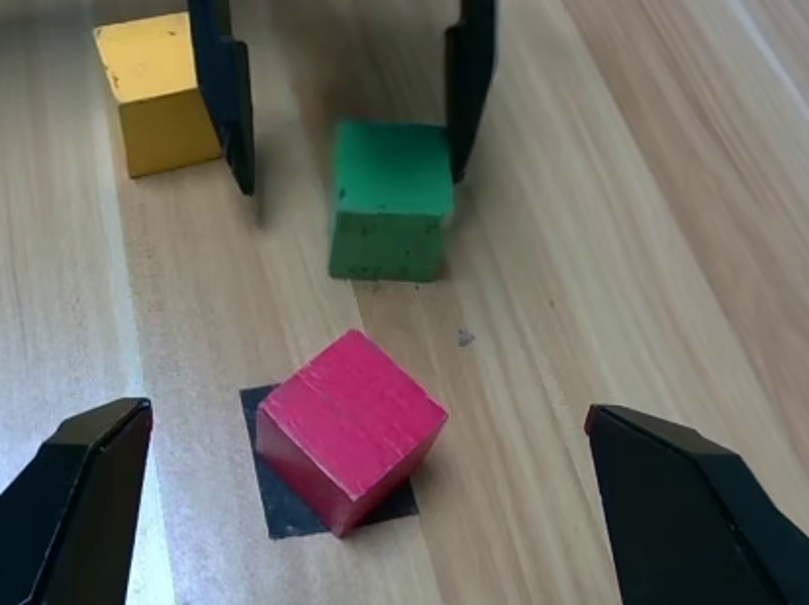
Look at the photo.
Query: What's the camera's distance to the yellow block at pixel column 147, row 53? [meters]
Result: Around 0.284 m
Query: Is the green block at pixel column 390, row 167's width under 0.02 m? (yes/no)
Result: No
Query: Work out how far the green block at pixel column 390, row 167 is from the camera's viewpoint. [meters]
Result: Around 0.270 m
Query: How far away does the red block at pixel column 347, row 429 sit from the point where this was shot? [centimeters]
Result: Around 22.1 cm
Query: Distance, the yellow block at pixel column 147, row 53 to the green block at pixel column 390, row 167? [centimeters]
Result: Around 10.0 cm
